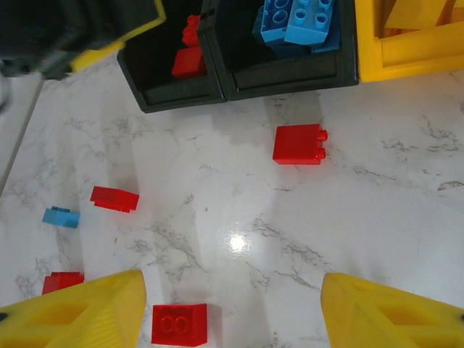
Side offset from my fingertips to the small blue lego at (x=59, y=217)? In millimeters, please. left: 231
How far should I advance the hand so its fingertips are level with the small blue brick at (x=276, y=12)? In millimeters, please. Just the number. 218
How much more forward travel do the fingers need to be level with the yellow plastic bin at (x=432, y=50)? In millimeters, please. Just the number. 135
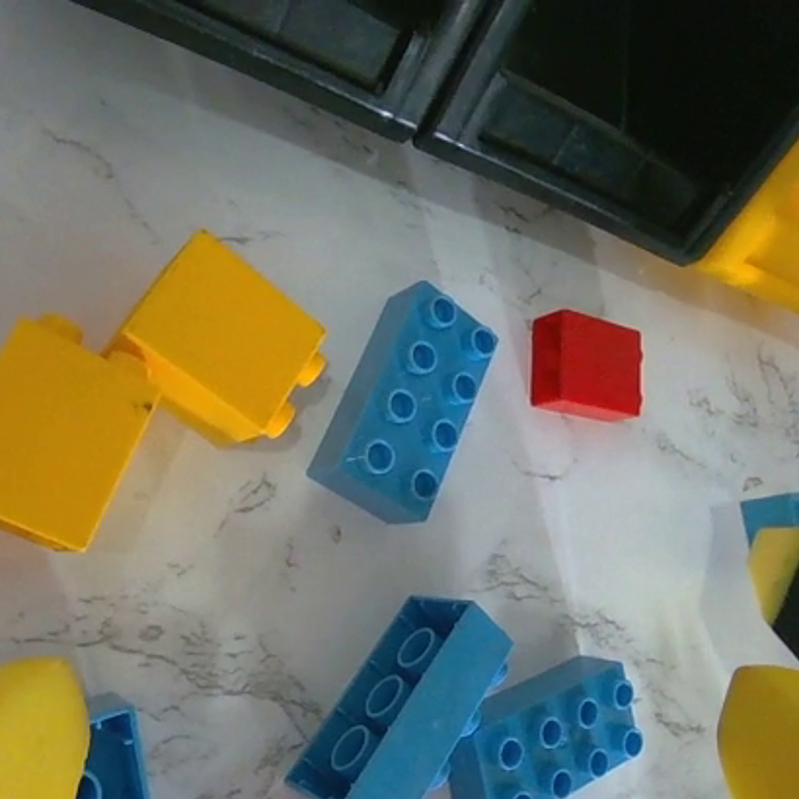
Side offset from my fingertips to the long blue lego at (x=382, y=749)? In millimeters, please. left: 5
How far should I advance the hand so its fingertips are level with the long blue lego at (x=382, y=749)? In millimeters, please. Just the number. 59
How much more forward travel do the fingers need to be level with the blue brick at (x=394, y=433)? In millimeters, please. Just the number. 118
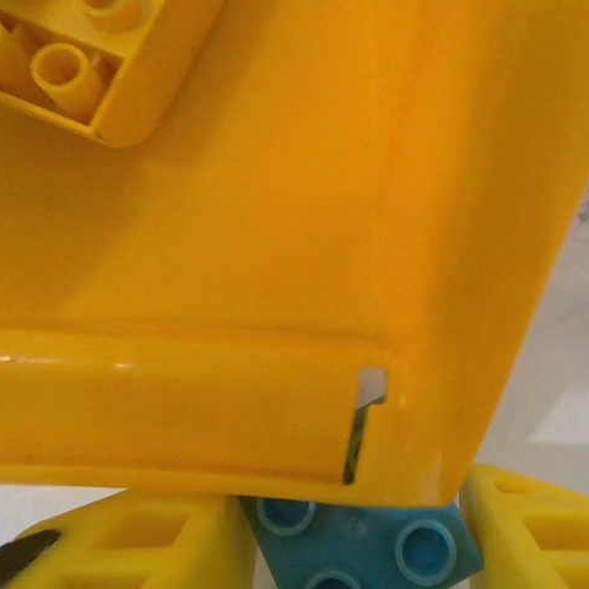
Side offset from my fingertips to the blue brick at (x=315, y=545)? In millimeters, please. left: 7
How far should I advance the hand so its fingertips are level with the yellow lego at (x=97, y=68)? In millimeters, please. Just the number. 29
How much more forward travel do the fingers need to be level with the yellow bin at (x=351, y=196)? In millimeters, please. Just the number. 34
